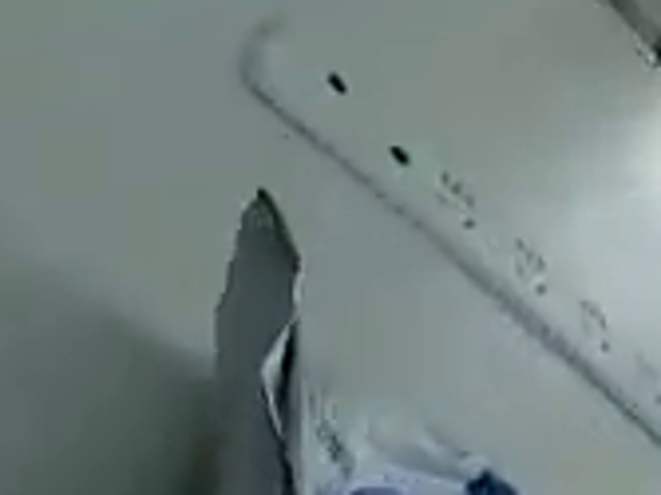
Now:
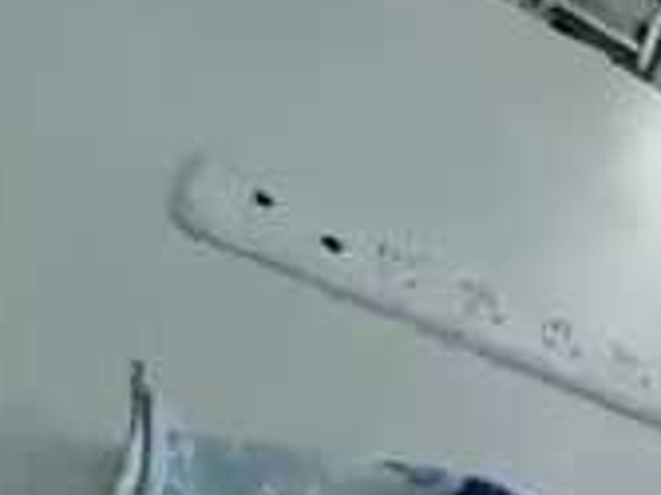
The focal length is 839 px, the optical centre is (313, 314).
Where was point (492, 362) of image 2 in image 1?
[528, 333]
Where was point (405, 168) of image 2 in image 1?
[471, 103]
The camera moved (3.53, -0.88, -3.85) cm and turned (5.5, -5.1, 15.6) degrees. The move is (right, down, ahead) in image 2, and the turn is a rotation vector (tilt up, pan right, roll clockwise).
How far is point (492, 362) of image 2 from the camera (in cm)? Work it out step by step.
In image 1: (528, 333)
Lens distortion: small
With the camera's turn undone = (528, 333) rotated by (-5.5, 5.1, -15.6) degrees = (618, 344)
Shift in x = 618 - 492 = 126 px
Pixels from centre = 618 - 313 = 305 px
Depth = (focal length × move right - pixels from centre × move ahead) / shift = (839 × 3.53 - 305 × (-3.85)) / 126 = (2961.67 - (-1174.25)) / 126 = 4135.92 / 126 = 32.8 cm
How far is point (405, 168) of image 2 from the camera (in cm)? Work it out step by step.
In image 1: (471, 103)
Lens distortion: too large to triangulate
Depth by eye ≈ 41.5 cm
